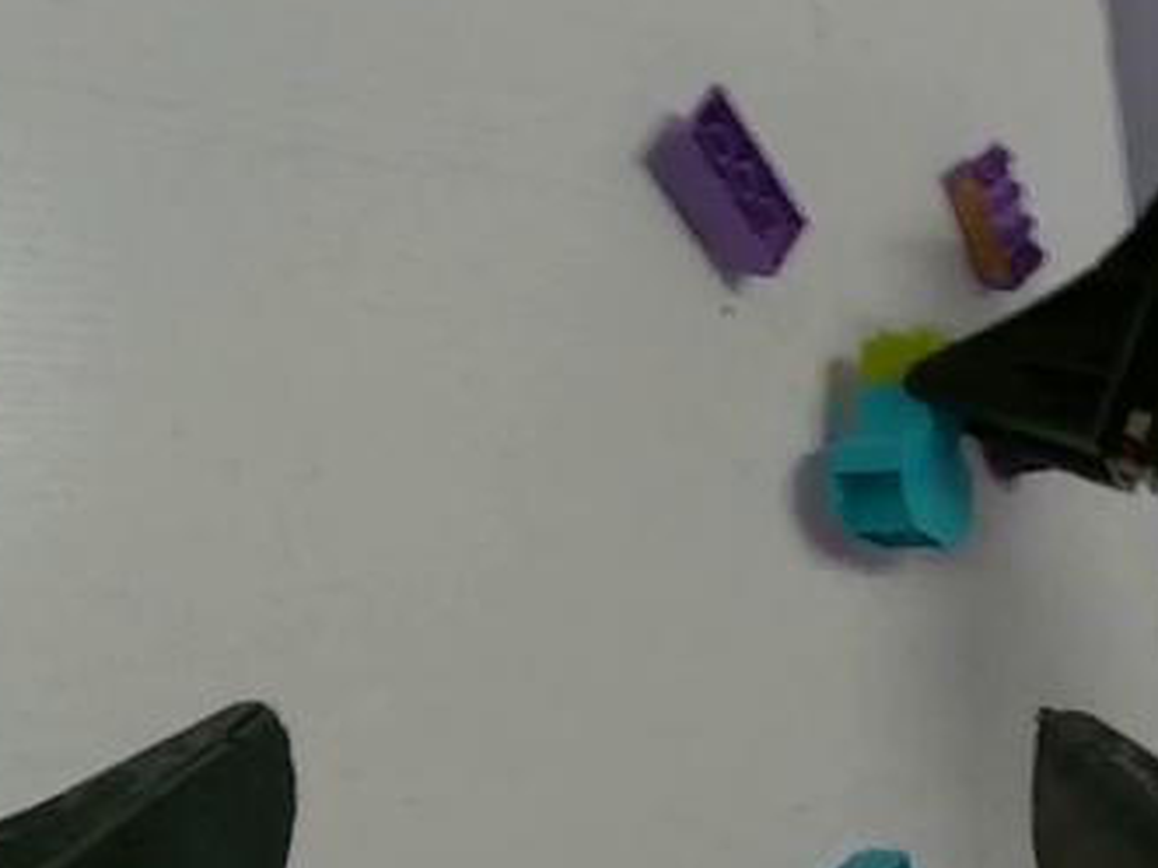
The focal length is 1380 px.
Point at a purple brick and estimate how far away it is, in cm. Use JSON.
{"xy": [711, 169], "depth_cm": 47.7}
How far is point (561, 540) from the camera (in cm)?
44.1
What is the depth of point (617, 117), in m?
0.470
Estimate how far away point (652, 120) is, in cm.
48.4
